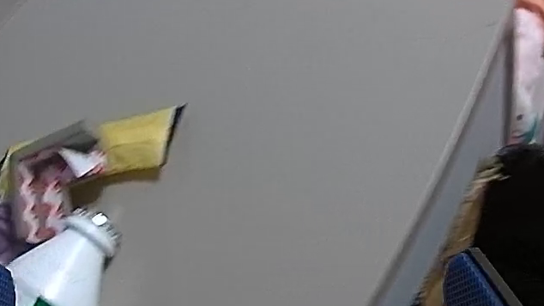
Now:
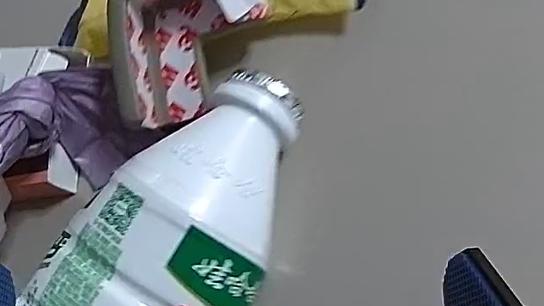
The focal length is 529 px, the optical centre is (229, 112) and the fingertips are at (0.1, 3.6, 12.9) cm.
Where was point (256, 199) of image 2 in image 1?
[83, 285]
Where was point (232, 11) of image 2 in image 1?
[80, 170]
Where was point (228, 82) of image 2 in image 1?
[70, 216]
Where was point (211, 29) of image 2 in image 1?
[72, 180]
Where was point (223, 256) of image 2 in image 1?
out of view
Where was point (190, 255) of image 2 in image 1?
out of view
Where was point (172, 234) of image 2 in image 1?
[30, 302]
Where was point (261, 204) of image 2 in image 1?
[87, 288]
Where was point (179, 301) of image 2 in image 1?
out of view
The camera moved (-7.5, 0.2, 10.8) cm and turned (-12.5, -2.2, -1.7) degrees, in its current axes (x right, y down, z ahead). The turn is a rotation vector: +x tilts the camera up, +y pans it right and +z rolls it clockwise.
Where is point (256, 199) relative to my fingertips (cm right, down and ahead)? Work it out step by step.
Match in image 1: (83, 285)
Lens distortion: too large to triangulate
Depth by eye ≈ 15.7 cm
Right of the camera = (x - centre x) × depth / focal length = (256 - 229) × 15.7 / 529 = 0.8 cm
Down from the camera = (y - centre y) × depth / focal length = (199 - 112) × 15.7 / 529 = 2.6 cm
Offset = (right, down, depth) - fingertips = (0.8, 2.6, 15.7) - (0.1, 3.6, 12.9) = (0.7, -1.0, 2.8) cm
Between the fingers? no
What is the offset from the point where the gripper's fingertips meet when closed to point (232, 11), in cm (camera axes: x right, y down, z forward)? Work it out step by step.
Match in image 1: (80, 170)
Lens distortion: small
With the camera's turn undone = (80, 170) rotated by (12.5, 2.2, 1.7) degrees = (102, 50)
Shift in x = 102 - 232 = -130 px
Pixels from centre = 102 - 229 = -127 px
Depth = (focal length × move right - pixels from centre × move ahead) / shift = (529 × (-7.5) - (-127) × 10.8) / (-130) = (-3967.5 - (-1371.6)) / (-130) = -2595.9 / (-130) = 20.0 cm
Right of the camera = (x - centre x) × depth / focal length = (232 - 229) × 20.0 / 529 = 0.1 cm
Down from the camera = (y - centre y) × depth / focal length = (11 - 112) × 20.0 / 529 = -3.8 cm
Offset = (right, down, depth) - fingertips = (0.1, -3.8, 20.0) - (0.1, 3.6, 12.9) = (0.0, -7.4, 7.1) cm
Between the fingers? no
